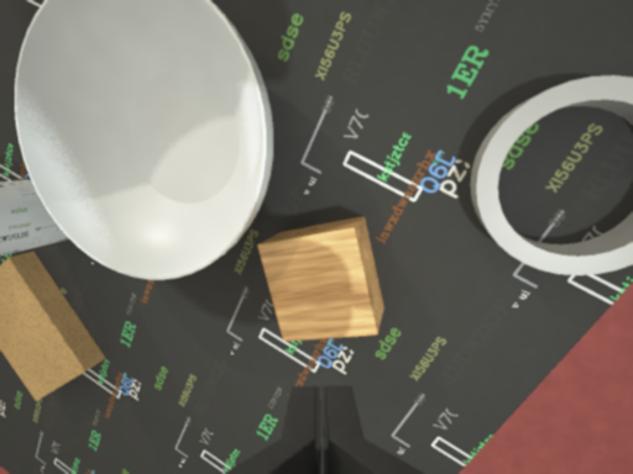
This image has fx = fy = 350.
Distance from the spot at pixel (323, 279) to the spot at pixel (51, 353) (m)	0.284
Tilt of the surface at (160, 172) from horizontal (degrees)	0
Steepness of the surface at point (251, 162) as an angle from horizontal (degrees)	33
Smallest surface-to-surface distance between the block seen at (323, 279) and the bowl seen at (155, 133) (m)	0.011
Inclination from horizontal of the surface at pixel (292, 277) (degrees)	0
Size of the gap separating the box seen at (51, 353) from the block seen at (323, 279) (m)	0.212
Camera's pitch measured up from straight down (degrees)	21
